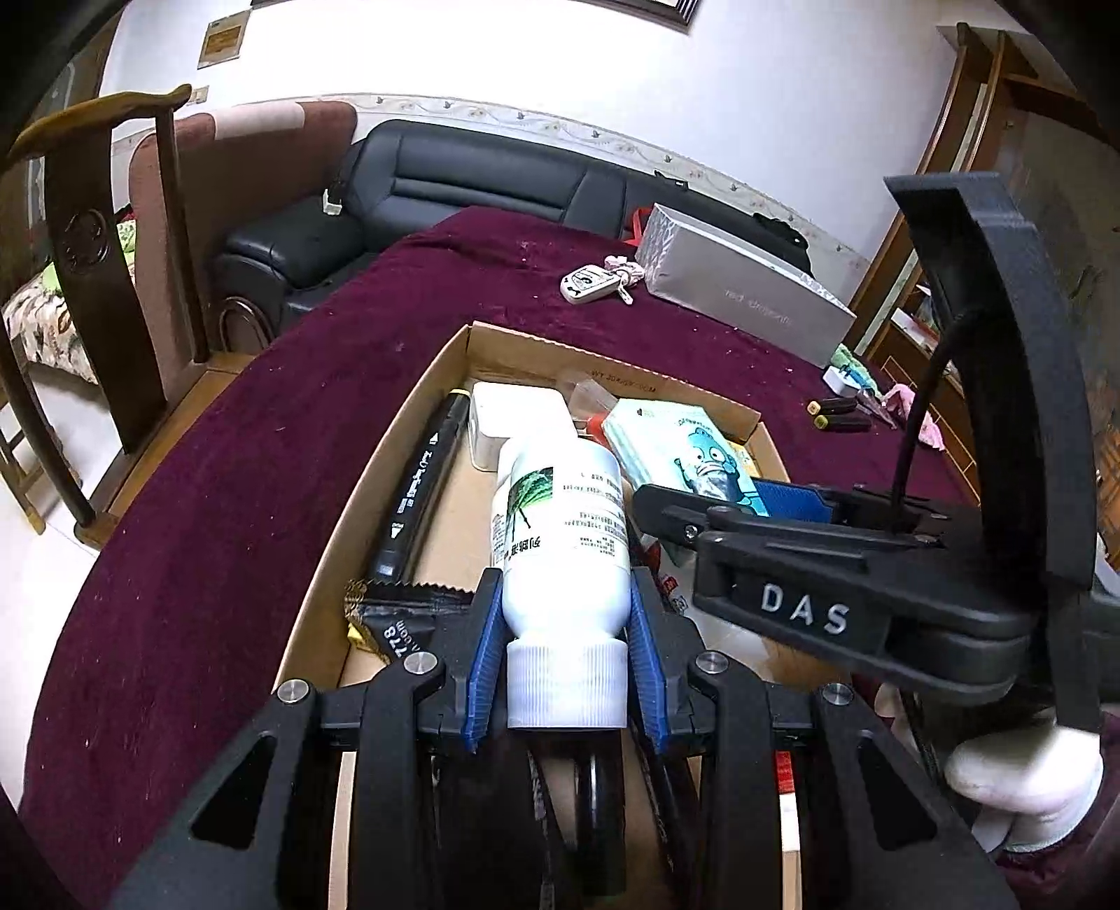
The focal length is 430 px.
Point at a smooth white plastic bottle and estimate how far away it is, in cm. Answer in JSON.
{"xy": [565, 592], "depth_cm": 9.6}
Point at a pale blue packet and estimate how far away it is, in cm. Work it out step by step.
Pixel: (666, 444)
Opposite edges: (605, 433), (748, 464)
Size in the image = √((748 − 605)² + (464 − 433)²) = 146 px
Physical size ≈ 6.3 cm
Depth = focal length × physical size ÷ size in the image = 430 × 6.3 ÷ 146 = 18.6 cm
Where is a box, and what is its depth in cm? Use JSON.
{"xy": [698, 267], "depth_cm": 44.6}
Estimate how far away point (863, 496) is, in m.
0.137
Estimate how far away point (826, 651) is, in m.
0.066
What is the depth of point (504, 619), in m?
0.102
